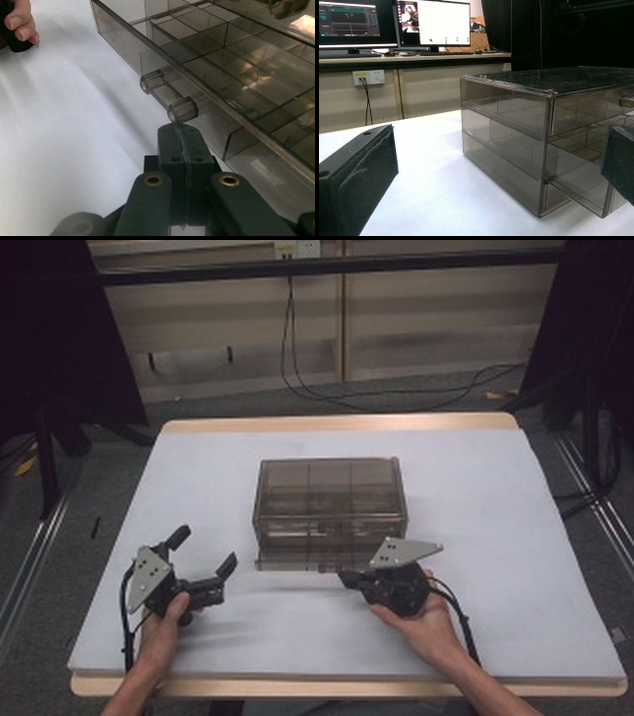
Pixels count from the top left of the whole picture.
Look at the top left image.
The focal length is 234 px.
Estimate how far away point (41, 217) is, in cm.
13.2
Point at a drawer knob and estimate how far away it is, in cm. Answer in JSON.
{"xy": [182, 109], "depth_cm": 9.9}
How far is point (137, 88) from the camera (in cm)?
20.0
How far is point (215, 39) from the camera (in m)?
0.226
